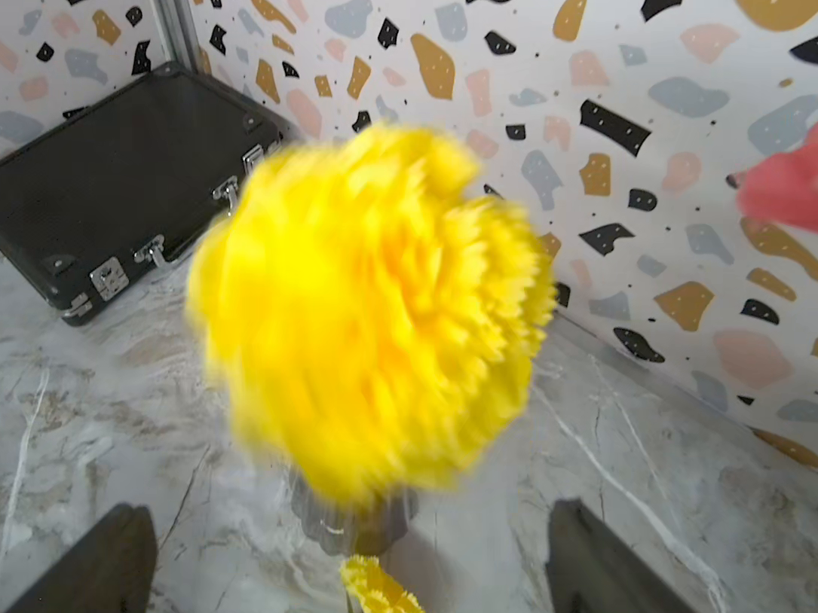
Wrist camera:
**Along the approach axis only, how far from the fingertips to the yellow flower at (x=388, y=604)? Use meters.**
0.133 meters

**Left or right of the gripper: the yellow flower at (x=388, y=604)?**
Right

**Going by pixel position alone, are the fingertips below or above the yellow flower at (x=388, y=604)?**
Above

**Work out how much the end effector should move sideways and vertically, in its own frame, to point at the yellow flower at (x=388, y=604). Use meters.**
Right 0.023 meters / down 0.256 meters

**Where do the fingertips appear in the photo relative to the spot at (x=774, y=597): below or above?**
Above

